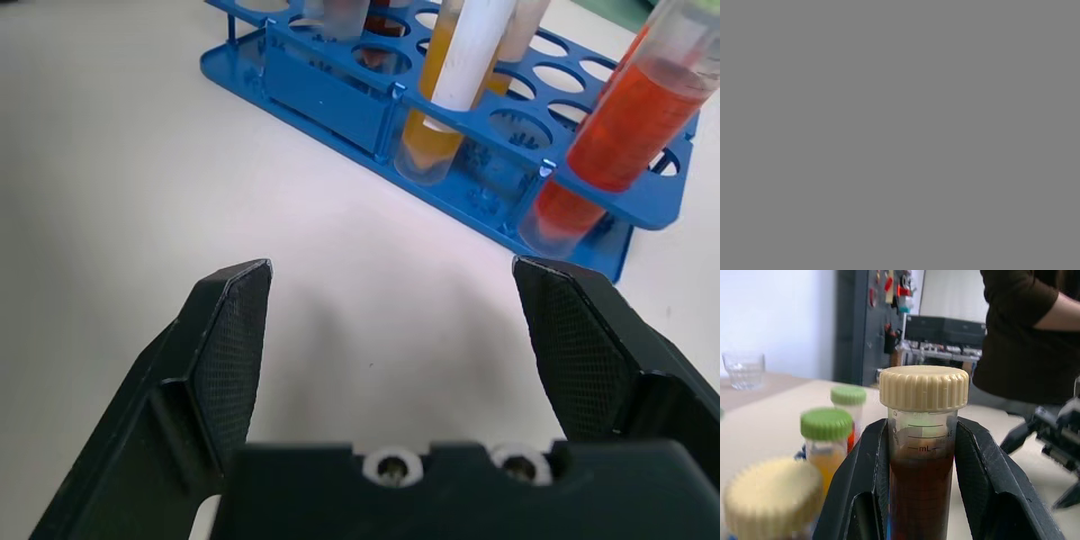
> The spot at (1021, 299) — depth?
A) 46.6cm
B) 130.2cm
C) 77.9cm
A)
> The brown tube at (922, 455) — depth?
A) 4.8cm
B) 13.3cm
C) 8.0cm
C)
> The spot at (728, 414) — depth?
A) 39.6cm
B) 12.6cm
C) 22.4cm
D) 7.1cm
A)
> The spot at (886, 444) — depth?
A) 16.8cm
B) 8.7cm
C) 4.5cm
B)
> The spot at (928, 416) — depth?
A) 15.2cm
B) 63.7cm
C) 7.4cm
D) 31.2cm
C)
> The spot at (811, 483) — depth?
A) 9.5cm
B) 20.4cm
A)
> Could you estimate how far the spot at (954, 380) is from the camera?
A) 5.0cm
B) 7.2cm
B)
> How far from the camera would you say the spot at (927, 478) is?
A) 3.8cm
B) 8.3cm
B)
